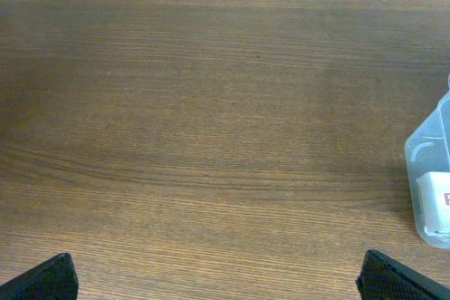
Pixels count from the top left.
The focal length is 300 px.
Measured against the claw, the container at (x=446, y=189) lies right.
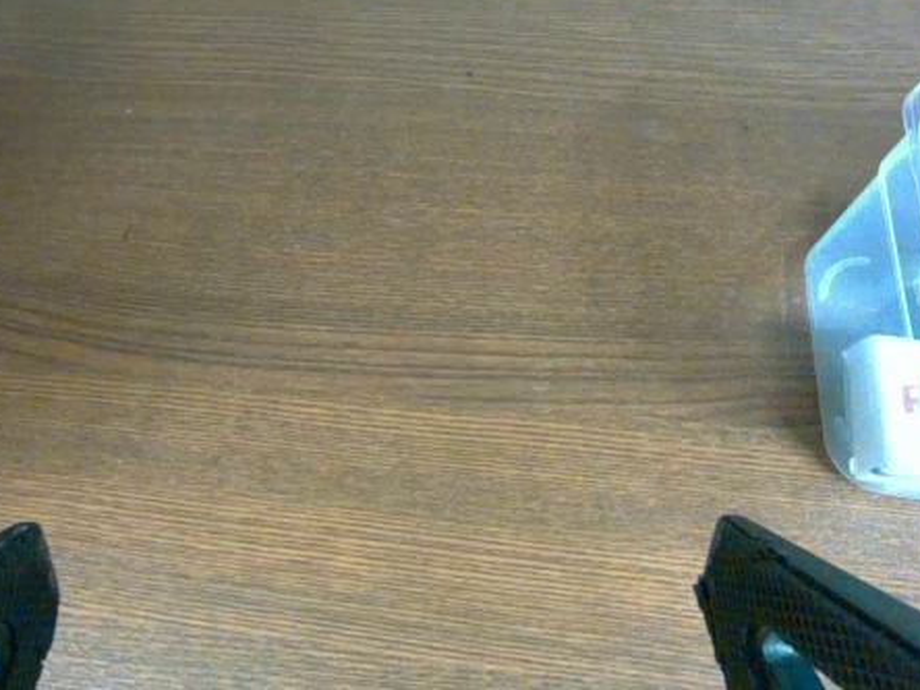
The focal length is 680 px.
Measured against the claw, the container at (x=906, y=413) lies right.
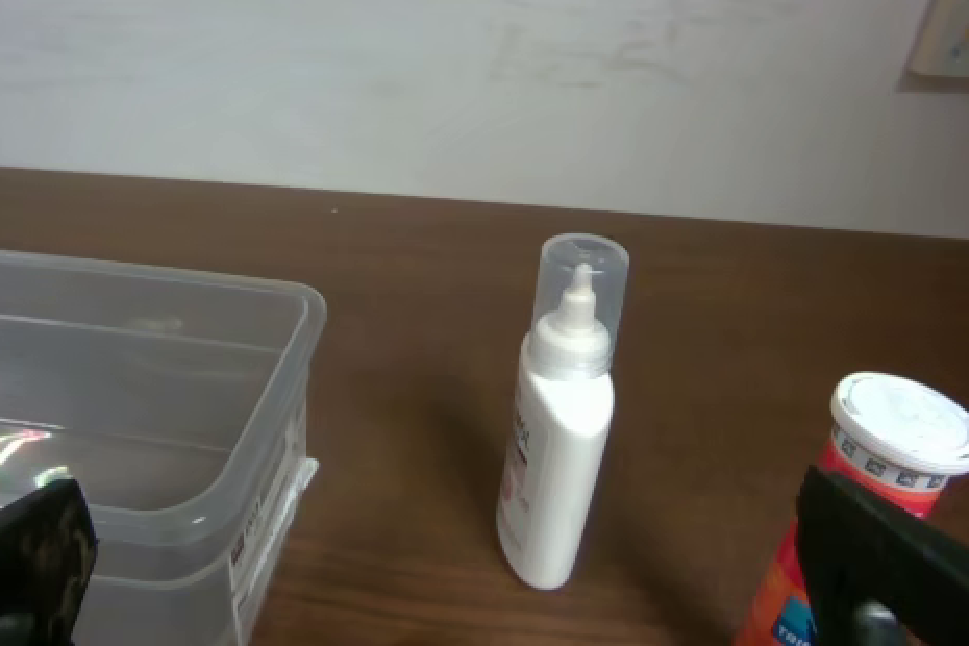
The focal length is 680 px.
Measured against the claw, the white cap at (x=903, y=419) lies right.
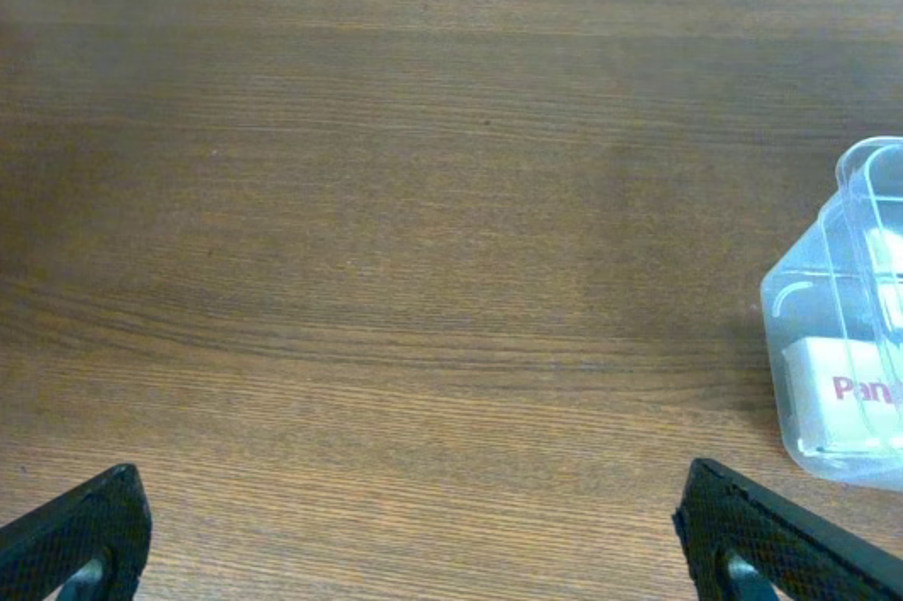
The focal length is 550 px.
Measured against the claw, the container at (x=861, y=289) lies right.
